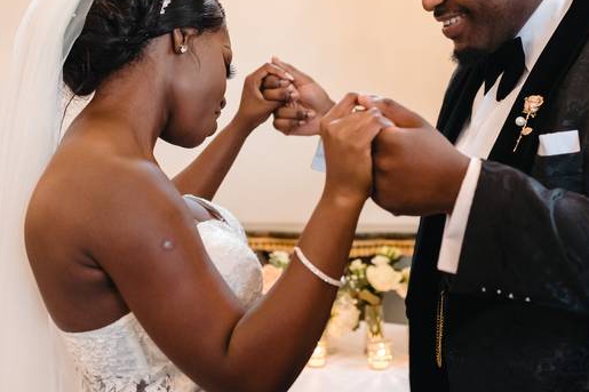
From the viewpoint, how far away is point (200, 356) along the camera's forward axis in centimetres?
177

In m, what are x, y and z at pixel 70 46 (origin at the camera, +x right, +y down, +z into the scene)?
(-0.42, -0.28, 1.99)

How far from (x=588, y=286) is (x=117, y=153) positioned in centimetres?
85

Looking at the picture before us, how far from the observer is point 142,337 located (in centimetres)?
194

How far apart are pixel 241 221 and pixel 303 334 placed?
11.7 feet

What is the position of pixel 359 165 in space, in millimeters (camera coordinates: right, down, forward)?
(99, -47, 1572)

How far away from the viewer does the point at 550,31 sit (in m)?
1.84

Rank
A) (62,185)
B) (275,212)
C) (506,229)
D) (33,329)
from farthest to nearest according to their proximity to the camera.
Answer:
(275,212)
(33,329)
(62,185)
(506,229)

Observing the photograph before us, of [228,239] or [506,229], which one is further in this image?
[228,239]

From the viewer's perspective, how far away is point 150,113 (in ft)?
6.43

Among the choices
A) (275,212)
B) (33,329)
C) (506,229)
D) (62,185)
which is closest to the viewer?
(506,229)

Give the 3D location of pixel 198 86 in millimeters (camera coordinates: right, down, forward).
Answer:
(-184, -211, 2008)

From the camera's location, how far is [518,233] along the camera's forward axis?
144 cm

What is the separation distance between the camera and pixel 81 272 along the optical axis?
184 cm

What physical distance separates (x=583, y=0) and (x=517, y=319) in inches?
21.5

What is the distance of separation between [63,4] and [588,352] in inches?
44.5

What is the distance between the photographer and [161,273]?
1.76 metres

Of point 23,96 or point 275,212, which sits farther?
point 275,212

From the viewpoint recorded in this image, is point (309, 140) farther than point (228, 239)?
Yes

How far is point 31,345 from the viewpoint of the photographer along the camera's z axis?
7.02ft

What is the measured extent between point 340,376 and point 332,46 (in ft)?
7.45

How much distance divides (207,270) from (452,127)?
59 cm

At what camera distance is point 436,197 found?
1500 millimetres
